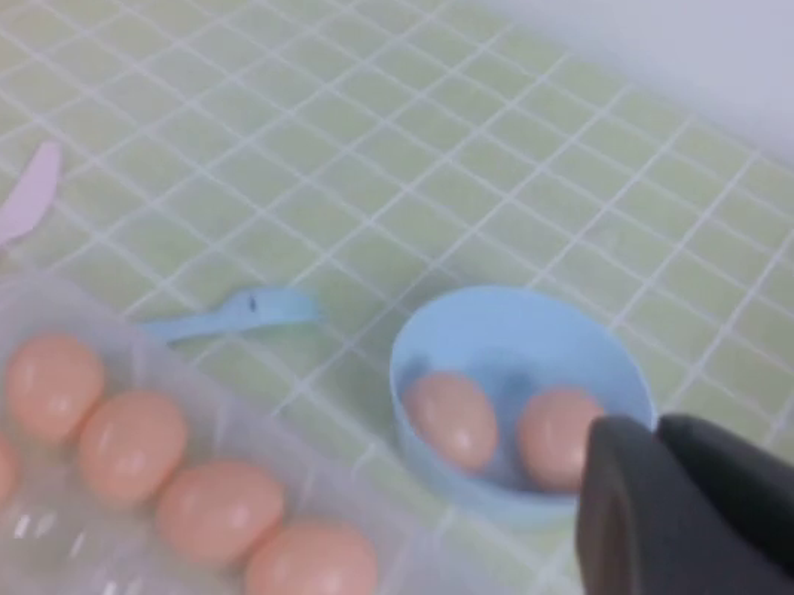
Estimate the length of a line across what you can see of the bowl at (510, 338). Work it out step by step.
True span ≈ 11.2 cm
Edge pixels: (429, 483), (583, 314)
Apparent span = √((583 - 429)² + (483 - 314)²) = 229 px
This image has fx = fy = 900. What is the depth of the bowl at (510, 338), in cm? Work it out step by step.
Distance from the camera = focal length · true span / apparent span = 900 · 11.2 / 229 = 44.0 cm
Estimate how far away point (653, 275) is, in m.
0.519
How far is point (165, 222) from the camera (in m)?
0.509
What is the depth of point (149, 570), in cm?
38.0
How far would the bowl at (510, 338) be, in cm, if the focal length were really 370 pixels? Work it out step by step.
Distance from the camera = focal length · true span / apparent span = 370 · 11.2 / 229 = 18.1 cm
